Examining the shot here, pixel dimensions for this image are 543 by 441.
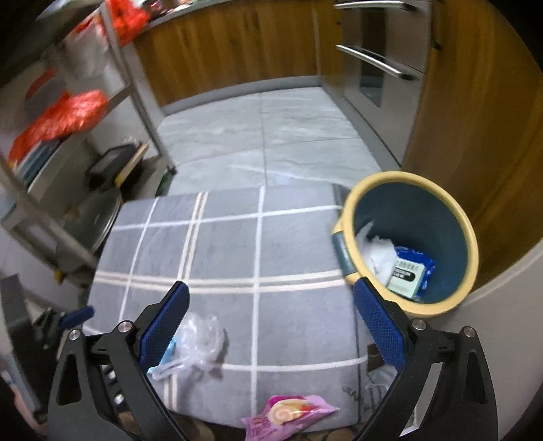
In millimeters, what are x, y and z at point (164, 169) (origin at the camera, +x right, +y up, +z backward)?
(-441, 223, -752)

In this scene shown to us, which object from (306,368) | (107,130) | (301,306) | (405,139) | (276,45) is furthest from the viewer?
(276,45)

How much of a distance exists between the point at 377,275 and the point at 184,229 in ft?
1.256

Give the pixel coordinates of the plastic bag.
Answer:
[200,343]

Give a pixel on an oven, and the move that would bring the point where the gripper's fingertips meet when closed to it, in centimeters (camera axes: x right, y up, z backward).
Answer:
[377,61], offset (31.2, 52.0, -28.9)

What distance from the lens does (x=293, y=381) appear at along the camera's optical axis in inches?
8.00

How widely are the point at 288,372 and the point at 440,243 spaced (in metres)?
0.370

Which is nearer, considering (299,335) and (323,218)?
(299,335)

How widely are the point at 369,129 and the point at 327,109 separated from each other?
41.1 centimetres

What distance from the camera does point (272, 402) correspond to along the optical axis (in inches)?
6.55

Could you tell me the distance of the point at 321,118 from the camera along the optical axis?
96.8 centimetres

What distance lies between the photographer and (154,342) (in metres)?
0.066

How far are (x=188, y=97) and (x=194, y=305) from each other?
1.515 metres

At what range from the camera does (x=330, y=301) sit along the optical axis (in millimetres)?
258

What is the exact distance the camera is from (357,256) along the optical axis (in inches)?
9.98

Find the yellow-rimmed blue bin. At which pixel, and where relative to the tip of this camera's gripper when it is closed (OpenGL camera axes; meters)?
[441, 210], offset (0.327, 0.062, -0.175)

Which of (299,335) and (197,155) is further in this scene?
(197,155)

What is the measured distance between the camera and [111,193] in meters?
0.486

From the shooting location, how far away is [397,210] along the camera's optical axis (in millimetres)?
383

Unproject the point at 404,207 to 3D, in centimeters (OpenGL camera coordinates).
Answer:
(27.5, 3.4, -37.0)
